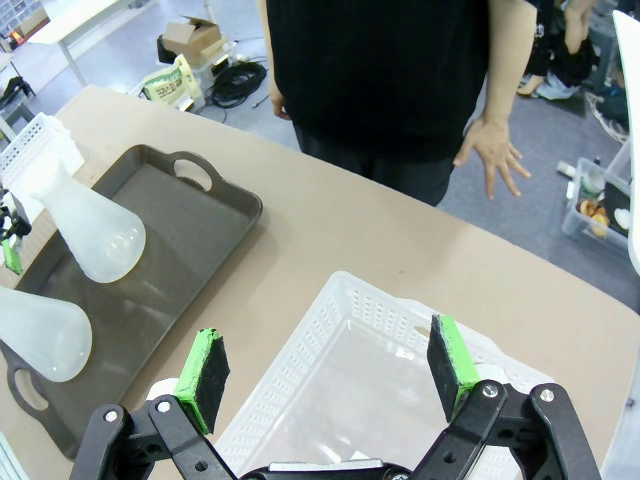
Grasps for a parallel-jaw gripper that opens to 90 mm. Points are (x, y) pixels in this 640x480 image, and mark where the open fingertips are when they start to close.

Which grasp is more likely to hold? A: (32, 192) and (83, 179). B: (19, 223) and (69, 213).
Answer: A

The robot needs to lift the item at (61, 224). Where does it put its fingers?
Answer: [[37, 218], [81, 166]]

